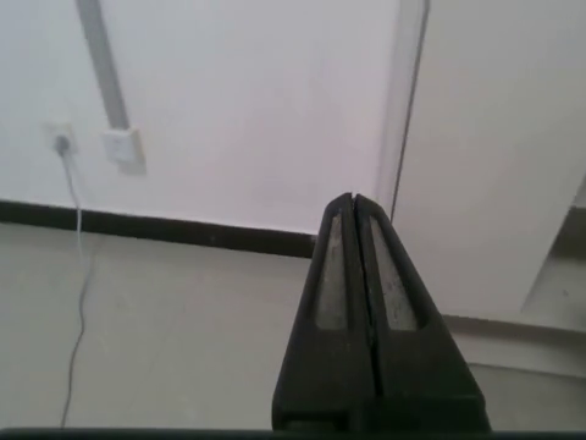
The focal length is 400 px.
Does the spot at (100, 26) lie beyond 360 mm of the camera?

Yes.

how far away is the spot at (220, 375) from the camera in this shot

I'd say 828 mm.

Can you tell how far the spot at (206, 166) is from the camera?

995 mm.

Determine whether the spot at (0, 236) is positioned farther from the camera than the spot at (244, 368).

Yes.

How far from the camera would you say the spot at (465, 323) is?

Its depth is about 888 mm.

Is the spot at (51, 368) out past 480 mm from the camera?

Yes.

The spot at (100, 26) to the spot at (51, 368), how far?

Around 716 mm.

